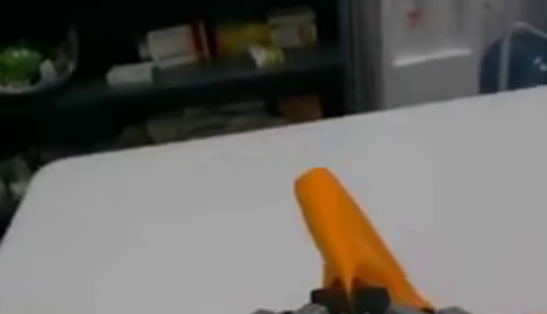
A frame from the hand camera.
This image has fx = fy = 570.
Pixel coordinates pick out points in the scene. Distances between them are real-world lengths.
The straight-line distance between point (x=275, y=23) and point (x=14, y=173) is 95cm.
The straight-line distance between point (x=226, y=275) and point (x=133, y=225) is 13cm.
The straight-line distance between point (x=216, y=238) and point (x=418, y=54) is 120cm.
Point (x=216, y=238) sits 55cm from the camera.
The camera is separated from point (x=133, y=225) by 59cm.
